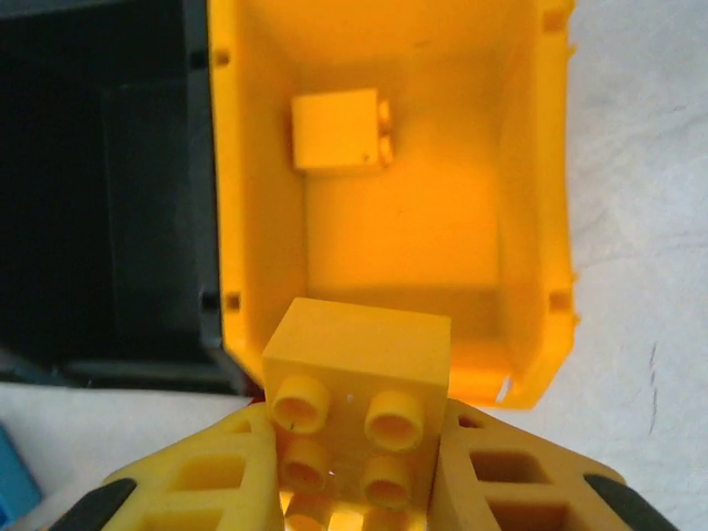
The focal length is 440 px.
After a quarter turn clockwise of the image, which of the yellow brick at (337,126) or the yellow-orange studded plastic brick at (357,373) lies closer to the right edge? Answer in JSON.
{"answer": "the yellow brick"}

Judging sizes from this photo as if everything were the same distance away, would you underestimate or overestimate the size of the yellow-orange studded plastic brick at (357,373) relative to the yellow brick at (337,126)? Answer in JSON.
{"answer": "overestimate"}

